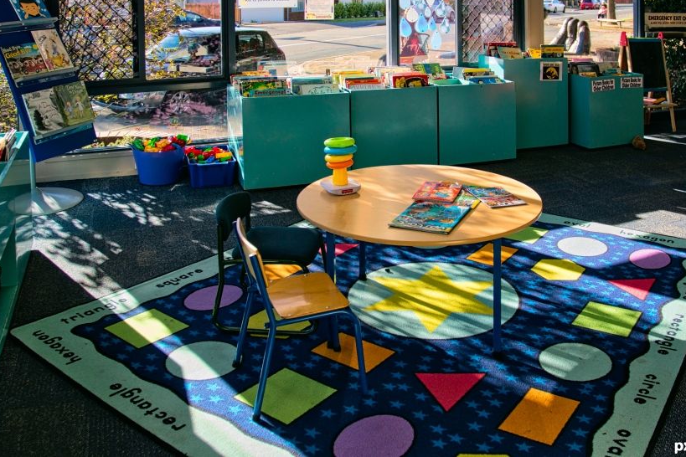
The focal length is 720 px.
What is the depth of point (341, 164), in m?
4.160
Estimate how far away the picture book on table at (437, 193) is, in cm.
418.8
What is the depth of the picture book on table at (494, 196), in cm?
411.3
